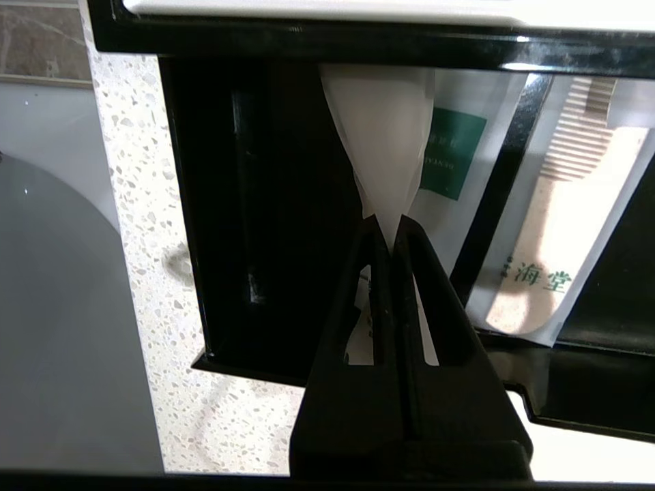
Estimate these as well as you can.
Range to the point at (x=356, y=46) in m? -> 0.105 meters
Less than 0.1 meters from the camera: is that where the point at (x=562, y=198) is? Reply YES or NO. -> NO
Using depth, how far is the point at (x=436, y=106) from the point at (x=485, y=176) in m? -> 0.028 meters
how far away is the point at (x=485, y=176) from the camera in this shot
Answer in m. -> 0.144 meters
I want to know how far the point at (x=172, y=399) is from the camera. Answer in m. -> 0.265 meters
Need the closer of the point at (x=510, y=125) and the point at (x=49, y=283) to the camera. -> the point at (x=510, y=125)
